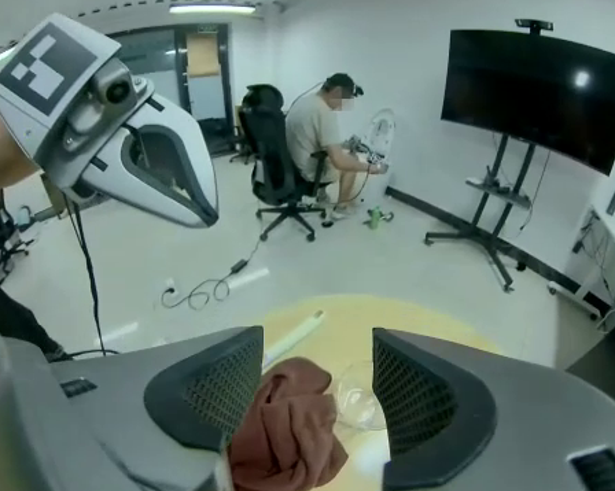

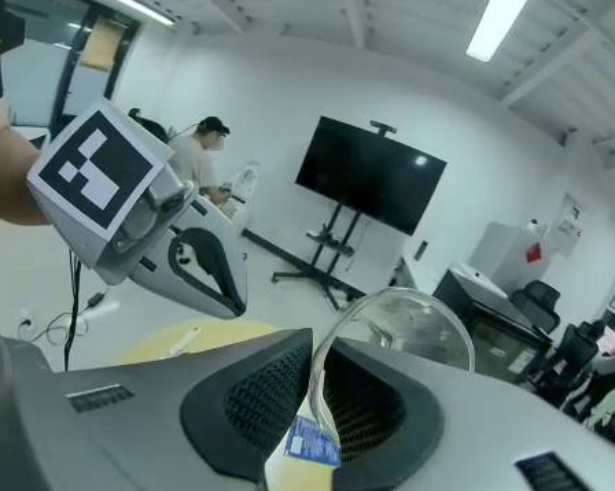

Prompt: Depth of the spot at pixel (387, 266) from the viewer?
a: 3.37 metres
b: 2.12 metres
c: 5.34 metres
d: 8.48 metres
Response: a

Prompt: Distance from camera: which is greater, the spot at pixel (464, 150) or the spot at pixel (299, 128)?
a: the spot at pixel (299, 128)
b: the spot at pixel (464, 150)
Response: a

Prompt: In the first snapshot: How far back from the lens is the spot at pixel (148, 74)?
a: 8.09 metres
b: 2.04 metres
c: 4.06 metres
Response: c

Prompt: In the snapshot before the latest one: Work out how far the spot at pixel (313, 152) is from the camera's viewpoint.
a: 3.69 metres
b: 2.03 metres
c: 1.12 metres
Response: b

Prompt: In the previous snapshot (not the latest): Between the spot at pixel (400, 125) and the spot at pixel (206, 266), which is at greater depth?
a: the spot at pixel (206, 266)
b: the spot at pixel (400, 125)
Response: b

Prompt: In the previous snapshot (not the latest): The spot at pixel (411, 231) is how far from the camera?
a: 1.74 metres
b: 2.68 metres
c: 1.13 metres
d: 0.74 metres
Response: b

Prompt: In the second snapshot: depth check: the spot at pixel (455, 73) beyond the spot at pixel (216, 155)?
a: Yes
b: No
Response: b

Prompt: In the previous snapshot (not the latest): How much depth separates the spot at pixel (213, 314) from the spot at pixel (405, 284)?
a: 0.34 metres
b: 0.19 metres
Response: a

